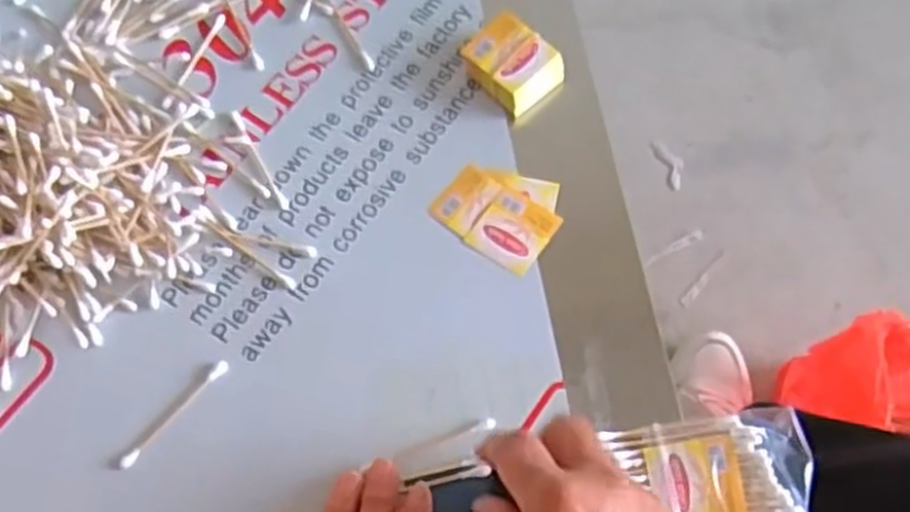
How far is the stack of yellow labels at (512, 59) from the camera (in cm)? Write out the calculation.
Opposite edges: (483, 26), (549, 95)
Physical size ≈ 5.6 cm
Apparent size = √((549 - 483)² + (95 - 26)²) = 95 px
Focal length ≈ 820 px
Depth = focal length × physical size / apparent size = 820 × 5.6 / 95 = 48.3 cm
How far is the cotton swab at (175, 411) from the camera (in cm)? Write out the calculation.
Opposite edges: (117, 469), (225, 361)
Physical size ≈ 8.0 cm
Apparent size = √((225 - 117)² + (469 - 361)²) = 153 px
Depth = focal length × physical size / apparent size = 820 × 8.0 / 153 = 42.9 cm
